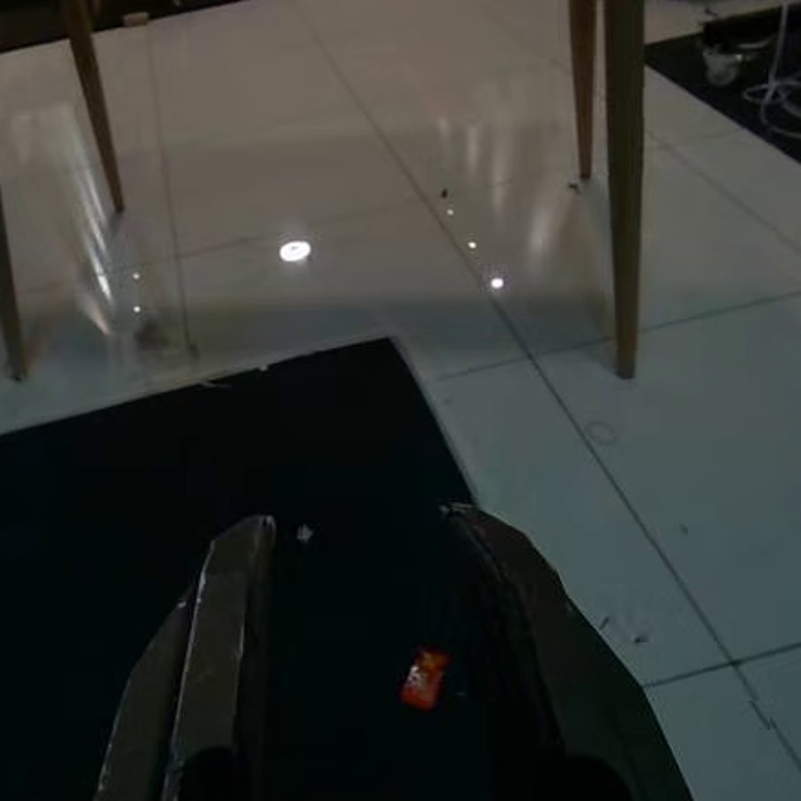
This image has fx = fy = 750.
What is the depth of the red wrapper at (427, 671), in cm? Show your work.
Real size ≈ 6.9 cm
Endpoints: (416, 708), (435, 649)
Size in pixels = √((435 - 416)² + (708 - 649)²) = 62 px
Distance = focal length · real size / size in pixels = 750 · 6.9 / 62 = 83.5 cm
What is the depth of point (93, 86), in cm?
146.7
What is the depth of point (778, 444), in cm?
101.0
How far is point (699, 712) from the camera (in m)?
0.789
